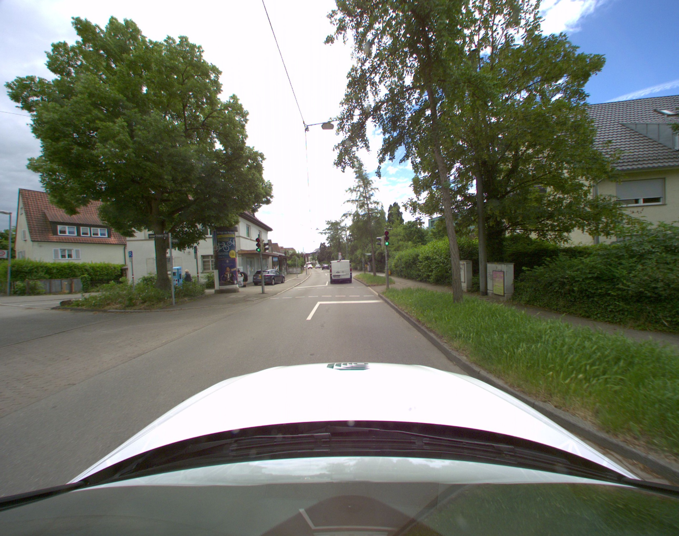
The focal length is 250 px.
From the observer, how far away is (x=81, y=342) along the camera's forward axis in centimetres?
600

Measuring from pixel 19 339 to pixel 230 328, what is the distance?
5239 millimetres

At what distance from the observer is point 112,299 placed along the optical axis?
36.8 feet

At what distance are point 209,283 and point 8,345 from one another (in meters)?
14.0

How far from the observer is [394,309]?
8.51 m

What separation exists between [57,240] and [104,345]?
36.0m

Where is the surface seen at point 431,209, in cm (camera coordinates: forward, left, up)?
(989, -340, 219)

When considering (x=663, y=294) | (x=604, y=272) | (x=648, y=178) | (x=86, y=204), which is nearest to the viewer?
(x=663, y=294)

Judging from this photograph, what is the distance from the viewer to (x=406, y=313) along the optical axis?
7246 mm

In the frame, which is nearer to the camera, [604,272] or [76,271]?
[604,272]

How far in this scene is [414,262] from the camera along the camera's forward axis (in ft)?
64.8

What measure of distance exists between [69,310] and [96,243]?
2816 centimetres

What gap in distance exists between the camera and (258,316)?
8.07 m

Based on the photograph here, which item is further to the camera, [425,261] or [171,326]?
[425,261]

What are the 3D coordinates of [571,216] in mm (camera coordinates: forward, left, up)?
(8405, -7522, 1641)

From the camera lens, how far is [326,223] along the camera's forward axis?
5723cm

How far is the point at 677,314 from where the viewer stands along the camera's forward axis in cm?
474

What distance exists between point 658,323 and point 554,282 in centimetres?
248

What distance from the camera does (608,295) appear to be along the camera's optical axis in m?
5.98

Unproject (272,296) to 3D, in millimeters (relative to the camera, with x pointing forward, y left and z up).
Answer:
(14063, 3965, -1648)

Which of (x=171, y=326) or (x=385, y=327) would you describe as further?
(x=171, y=326)

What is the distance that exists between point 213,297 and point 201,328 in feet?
23.0

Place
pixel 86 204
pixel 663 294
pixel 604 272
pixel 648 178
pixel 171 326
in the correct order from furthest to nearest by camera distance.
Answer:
pixel 648 178
pixel 86 204
pixel 171 326
pixel 604 272
pixel 663 294
